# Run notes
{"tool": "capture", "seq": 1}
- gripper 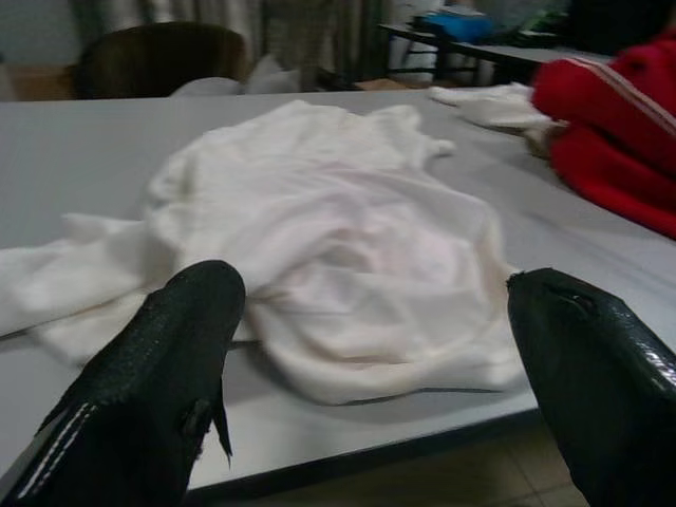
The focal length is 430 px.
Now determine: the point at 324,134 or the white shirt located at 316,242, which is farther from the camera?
The point at 324,134.
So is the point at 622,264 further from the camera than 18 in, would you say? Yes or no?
No.
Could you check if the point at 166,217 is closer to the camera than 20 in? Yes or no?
Yes.
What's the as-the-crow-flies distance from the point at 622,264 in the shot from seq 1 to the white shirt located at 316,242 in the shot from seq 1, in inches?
Approximately 9.1 in.
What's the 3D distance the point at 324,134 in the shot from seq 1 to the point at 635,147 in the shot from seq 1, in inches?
Approximately 12.3 in.
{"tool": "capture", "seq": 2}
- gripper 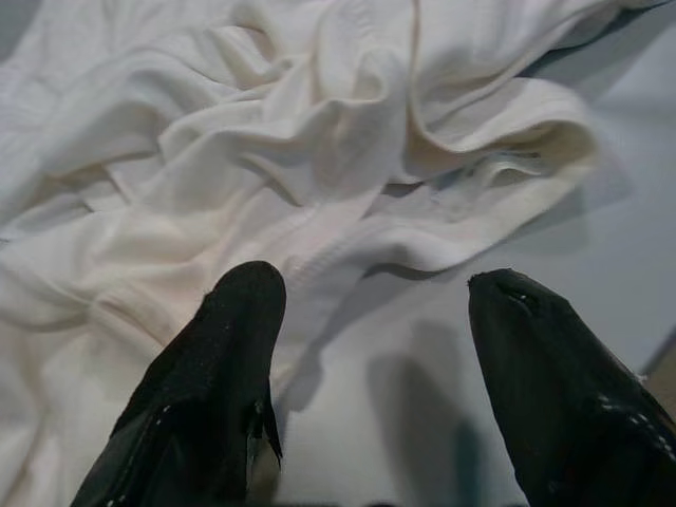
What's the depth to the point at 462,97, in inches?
Approximately 5.8 in.
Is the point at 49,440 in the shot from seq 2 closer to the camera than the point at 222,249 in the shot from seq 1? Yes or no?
Yes.
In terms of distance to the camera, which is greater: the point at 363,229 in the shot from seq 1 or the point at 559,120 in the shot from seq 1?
The point at 559,120 in the shot from seq 1.
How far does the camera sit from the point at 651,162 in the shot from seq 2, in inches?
Approximately 5.5 in.
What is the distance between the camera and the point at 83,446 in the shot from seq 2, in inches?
Approximately 5.6 in.
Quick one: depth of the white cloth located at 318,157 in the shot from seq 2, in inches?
Approximately 5.5 in.
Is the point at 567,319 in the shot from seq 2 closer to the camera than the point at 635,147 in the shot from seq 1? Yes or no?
Yes.
